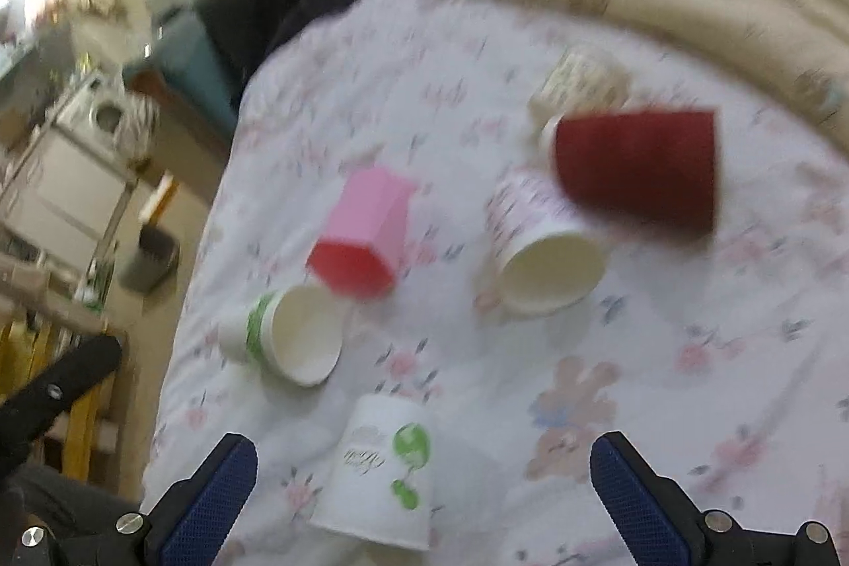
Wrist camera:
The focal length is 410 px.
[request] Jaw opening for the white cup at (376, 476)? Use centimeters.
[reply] About 5 centimeters
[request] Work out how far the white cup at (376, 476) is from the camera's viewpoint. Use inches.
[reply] About 8 inches
